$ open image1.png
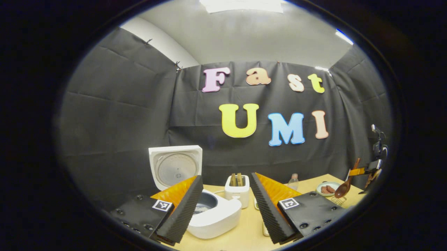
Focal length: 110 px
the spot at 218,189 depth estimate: 78.3cm
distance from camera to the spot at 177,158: 42.6cm
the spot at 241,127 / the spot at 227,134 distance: 14.1cm
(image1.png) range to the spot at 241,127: 92.5cm
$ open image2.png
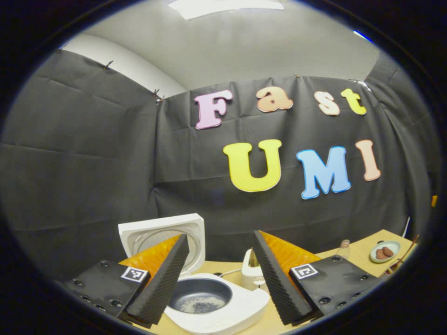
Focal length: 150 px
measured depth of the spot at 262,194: 80.5cm
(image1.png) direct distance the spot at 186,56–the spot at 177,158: 284.4cm
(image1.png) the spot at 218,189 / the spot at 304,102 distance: 120.2cm
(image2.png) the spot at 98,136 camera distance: 60.6cm
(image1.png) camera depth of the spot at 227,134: 92.4cm
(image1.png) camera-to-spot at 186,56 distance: 211.8cm
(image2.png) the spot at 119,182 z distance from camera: 71.2cm
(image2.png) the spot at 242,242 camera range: 77.6cm
